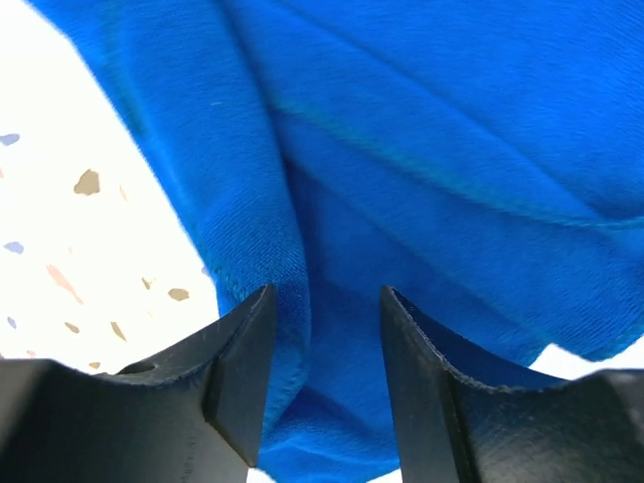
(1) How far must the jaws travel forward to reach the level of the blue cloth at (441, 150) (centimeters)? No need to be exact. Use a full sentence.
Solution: To be level with the blue cloth, the gripper must still advance 3 centimeters.
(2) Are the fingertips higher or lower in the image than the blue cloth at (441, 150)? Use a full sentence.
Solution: The fingertips are lower in the image.
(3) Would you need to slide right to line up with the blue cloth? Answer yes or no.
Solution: yes
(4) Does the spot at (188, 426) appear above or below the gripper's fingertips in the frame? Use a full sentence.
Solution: In the frame, the spot at (188, 426) is below the gripper's fingertips.
